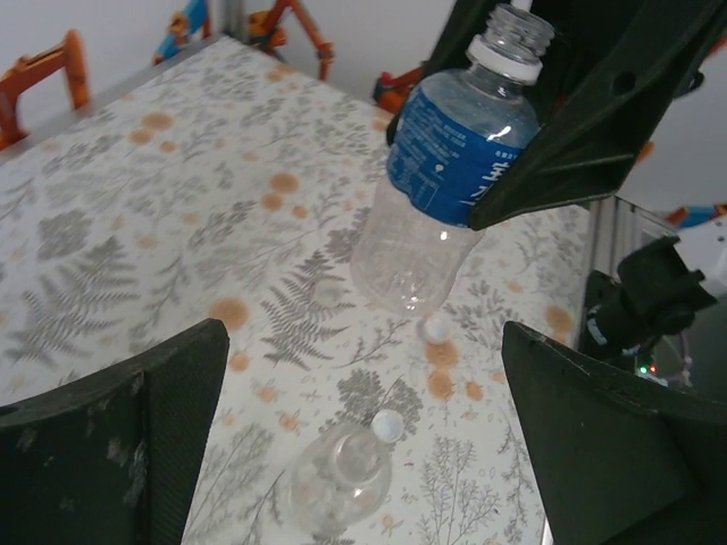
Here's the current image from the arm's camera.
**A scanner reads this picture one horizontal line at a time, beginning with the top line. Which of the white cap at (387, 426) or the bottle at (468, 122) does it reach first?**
the bottle

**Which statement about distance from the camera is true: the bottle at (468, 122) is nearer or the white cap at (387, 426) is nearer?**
the bottle is nearer

